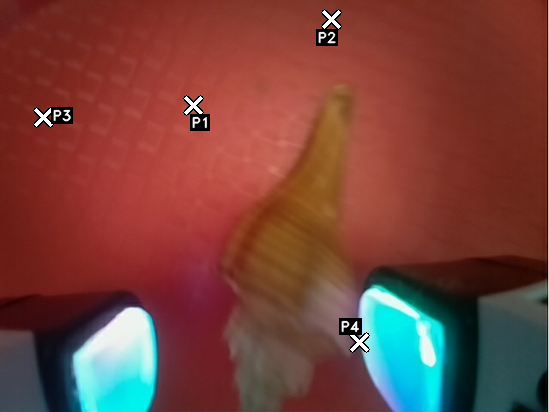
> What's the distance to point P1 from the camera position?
roughly 83 mm
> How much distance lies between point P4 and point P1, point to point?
roughly 87 mm
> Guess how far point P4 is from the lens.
roughly 83 mm
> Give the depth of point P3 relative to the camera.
roughly 83 mm
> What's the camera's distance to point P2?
roughly 84 mm
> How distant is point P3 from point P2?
roughly 95 mm
